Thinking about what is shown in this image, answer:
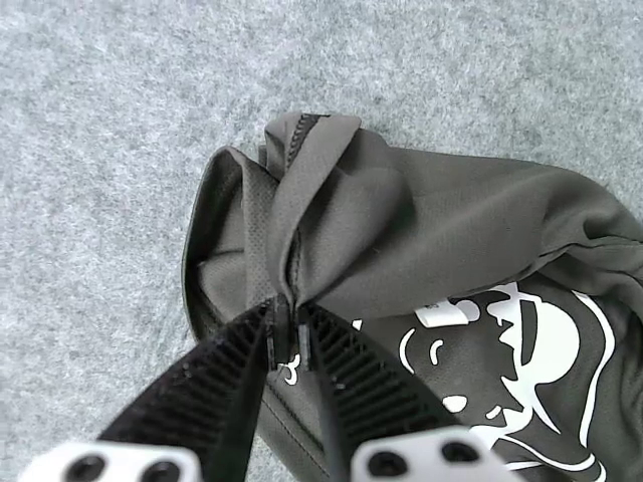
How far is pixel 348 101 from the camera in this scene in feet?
0.694

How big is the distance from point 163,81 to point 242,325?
0.450 feet

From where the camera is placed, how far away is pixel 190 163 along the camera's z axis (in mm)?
208

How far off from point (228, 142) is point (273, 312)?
0.108 meters

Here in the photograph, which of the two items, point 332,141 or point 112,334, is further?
point 112,334

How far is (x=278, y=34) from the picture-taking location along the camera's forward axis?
0.681ft

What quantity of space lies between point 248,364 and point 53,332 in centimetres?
14.9

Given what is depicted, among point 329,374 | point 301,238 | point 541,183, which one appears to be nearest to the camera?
point 329,374

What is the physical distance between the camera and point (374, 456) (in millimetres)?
72

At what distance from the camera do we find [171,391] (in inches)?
3.59

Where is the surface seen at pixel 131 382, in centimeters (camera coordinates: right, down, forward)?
(-8.2, 6.7, 21.1)

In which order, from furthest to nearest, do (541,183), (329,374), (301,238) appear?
(541,183) > (301,238) > (329,374)

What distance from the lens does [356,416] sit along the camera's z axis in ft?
0.282

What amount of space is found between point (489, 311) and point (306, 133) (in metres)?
0.115

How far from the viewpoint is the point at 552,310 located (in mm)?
204

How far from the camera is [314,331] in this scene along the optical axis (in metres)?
0.116

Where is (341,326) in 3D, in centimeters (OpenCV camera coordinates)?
(0.8, 2.3, 11.6)

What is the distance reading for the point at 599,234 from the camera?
198mm

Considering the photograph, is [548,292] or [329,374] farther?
[548,292]

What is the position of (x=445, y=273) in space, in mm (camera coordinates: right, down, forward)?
(51, 14, 174)

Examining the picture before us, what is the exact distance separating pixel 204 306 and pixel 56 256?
2.82 inches

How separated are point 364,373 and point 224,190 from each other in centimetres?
11.8
